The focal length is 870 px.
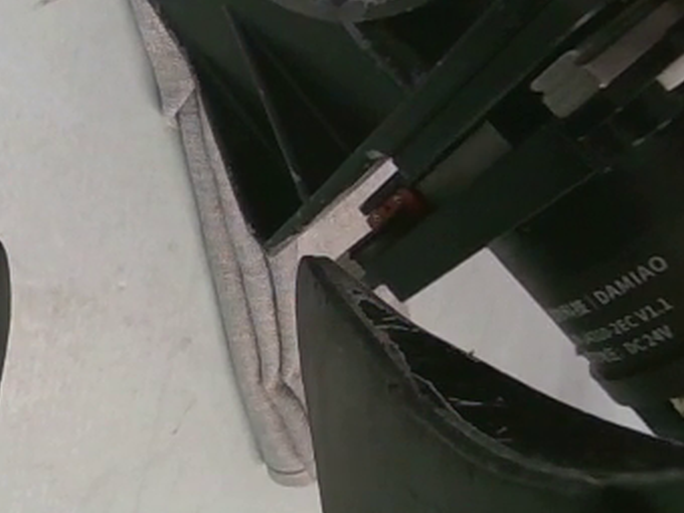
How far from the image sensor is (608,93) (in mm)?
127

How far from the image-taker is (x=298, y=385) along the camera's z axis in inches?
14.03

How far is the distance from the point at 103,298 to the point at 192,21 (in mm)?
113

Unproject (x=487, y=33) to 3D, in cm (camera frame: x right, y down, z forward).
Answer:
(2.0, -3.2, 12.7)

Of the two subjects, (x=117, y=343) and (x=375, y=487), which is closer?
(x=375, y=487)

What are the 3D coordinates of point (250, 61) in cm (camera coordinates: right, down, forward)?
(-2.0, -4.2, 18.5)

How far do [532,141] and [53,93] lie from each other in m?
0.15

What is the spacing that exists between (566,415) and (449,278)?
35.7cm

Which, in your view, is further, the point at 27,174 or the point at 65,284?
the point at 65,284

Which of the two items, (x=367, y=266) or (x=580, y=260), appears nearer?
(x=580, y=260)

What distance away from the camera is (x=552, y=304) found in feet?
0.57

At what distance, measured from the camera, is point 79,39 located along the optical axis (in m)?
0.23

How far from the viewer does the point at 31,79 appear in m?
0.23

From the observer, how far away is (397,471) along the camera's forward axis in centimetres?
9.1

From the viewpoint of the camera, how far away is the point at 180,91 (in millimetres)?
268

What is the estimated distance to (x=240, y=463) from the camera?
0.36 metres

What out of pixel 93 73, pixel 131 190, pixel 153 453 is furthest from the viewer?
pixel 153 453

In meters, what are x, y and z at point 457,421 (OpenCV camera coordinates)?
(0.010, 0.015, 0.083)

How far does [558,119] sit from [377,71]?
0.04m

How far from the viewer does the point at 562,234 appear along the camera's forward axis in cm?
16.3

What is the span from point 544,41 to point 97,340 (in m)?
0.20

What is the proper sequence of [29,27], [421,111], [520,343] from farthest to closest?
[520,343] > [29,27] > [421,111]

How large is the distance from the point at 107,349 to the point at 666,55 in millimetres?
206
